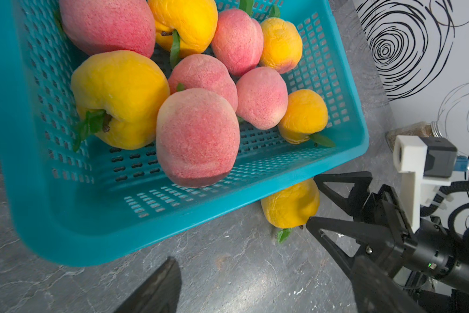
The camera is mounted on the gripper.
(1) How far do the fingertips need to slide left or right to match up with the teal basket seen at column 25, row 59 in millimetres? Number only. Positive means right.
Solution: -131
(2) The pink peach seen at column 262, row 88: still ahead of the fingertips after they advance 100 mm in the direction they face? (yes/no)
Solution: yes
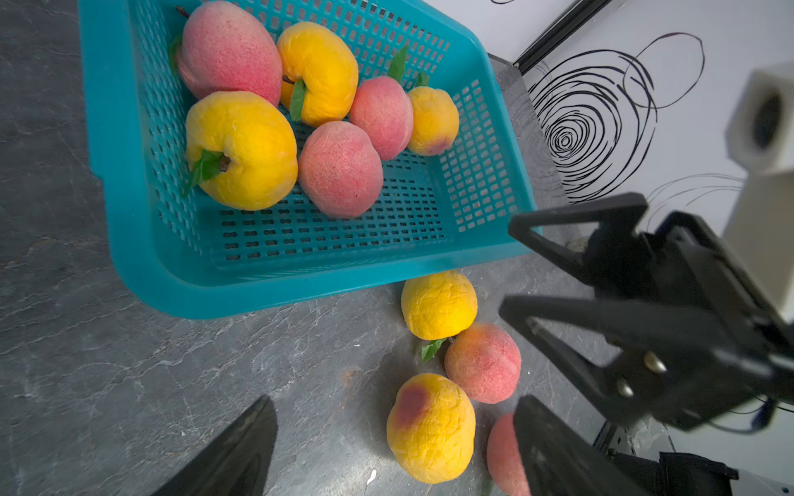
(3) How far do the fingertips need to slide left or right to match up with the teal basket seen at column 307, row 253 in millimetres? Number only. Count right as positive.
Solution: -81
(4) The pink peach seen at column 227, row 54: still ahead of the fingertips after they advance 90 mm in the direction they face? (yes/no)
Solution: yes
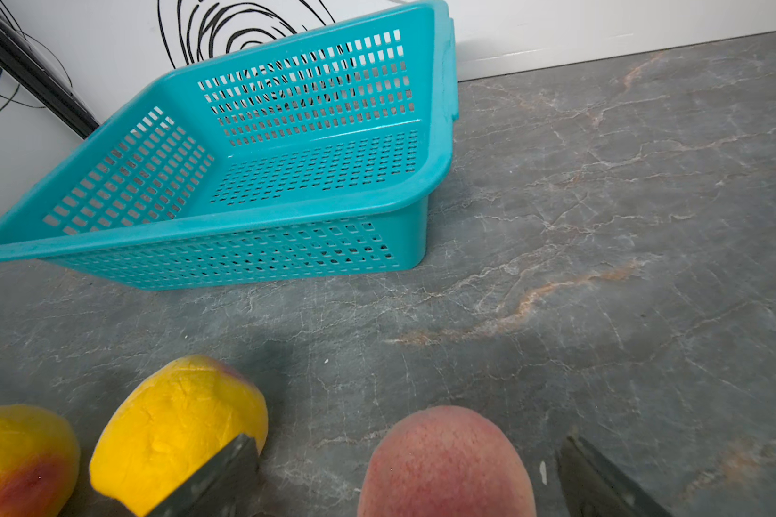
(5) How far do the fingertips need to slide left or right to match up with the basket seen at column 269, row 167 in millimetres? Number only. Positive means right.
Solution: -182
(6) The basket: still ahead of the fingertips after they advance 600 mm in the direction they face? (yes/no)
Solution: no
